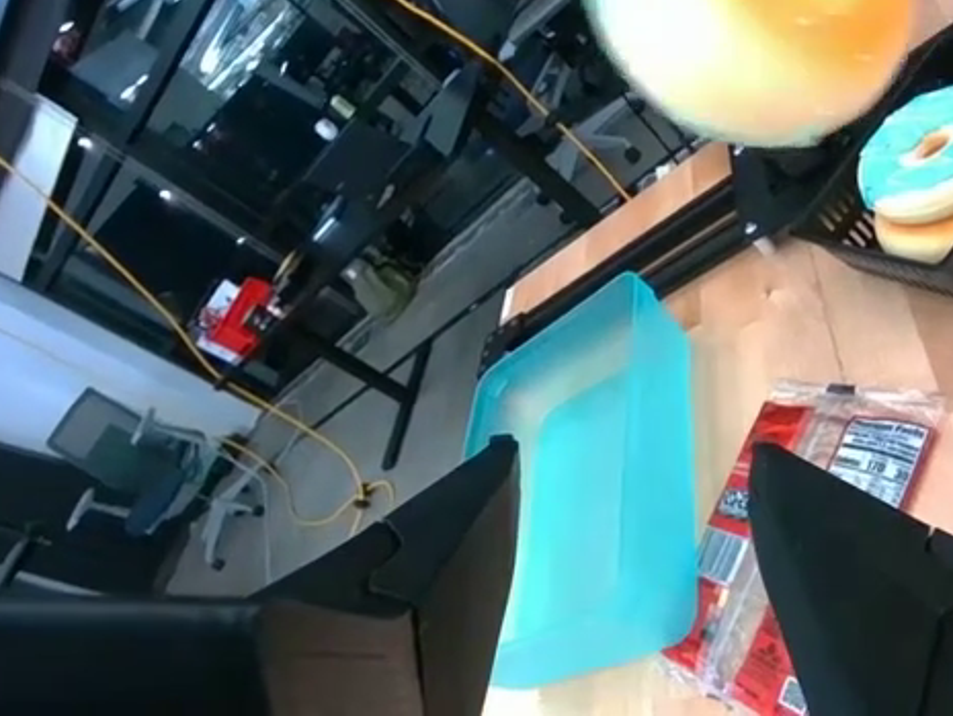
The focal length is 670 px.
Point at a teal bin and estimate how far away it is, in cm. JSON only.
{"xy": [589, 390], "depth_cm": 56.0}
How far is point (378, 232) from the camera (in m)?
2.033
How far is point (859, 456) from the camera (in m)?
0.336
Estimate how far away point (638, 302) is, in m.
0.459
